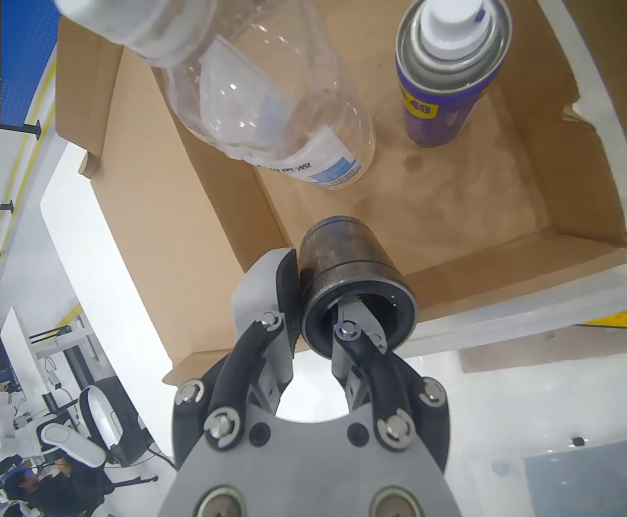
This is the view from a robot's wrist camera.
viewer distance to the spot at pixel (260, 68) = 68 millimeters
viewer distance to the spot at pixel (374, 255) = 117 millimeters
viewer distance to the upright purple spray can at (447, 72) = 84 millimeters
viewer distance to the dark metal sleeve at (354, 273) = 106 millimeters
